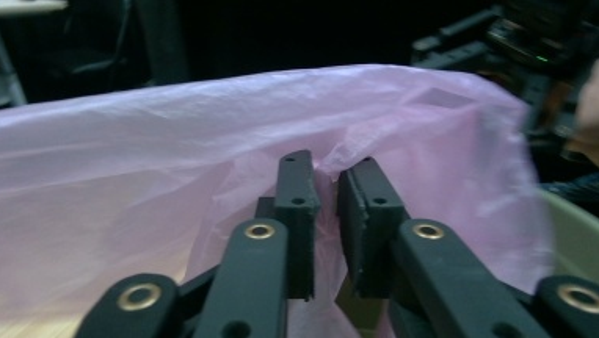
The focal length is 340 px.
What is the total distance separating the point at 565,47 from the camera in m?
0.20

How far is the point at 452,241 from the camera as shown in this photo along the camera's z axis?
0.07 m

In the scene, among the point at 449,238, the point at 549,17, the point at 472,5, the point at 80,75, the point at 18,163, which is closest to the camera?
the point at 449,238

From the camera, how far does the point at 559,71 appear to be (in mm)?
203

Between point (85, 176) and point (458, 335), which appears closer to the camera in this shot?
point (458, 335)

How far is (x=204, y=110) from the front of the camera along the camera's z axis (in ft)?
0.54

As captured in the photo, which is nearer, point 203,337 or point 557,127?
point 203,337

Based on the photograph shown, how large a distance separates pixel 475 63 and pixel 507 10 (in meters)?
0.04

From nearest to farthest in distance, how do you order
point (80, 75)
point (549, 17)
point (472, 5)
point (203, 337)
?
point (203, 337) → point (549, 17) → point (472, 5) → point (80, 75)

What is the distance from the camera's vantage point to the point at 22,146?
167 mm

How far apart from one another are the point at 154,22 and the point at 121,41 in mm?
568

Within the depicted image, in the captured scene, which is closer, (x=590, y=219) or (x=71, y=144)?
(x=71, y=144)

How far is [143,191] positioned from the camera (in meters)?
0.17

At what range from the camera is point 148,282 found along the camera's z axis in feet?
0.20

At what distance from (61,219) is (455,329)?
0.613 ft

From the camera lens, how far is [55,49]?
1940 millimetres

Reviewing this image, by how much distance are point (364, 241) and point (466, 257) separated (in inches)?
0.93

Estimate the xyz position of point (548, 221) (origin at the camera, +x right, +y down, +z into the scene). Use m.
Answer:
(0.164, 0.035, 0.223)

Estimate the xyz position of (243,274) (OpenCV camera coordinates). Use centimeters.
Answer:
(-1.0, 1.9, 6.1)

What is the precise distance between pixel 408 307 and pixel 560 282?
2.8cm

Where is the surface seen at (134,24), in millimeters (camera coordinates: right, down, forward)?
(-887, -778, 1825)

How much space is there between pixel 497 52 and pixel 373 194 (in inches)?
7.72

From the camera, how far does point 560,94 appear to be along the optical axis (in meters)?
0.20
